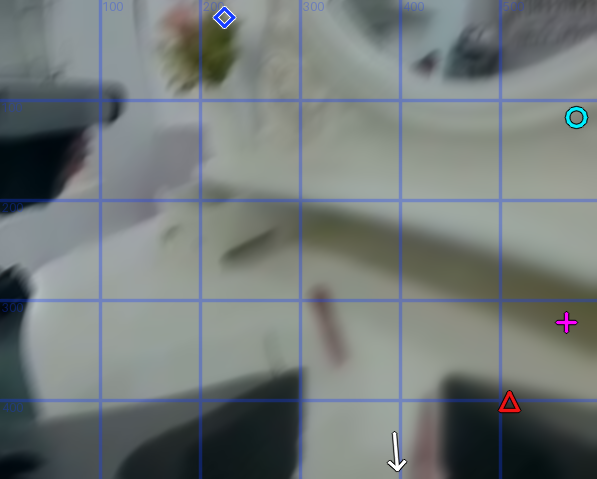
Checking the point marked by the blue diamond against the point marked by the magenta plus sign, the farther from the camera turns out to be the point marked by the blue diamond.
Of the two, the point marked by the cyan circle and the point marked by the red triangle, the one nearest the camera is the point marked by the red triangle.
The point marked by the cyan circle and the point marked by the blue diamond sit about 47.5 cm from each other.
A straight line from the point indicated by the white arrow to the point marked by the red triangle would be 12.0 cm long.
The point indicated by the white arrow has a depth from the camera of 15.3 cm.
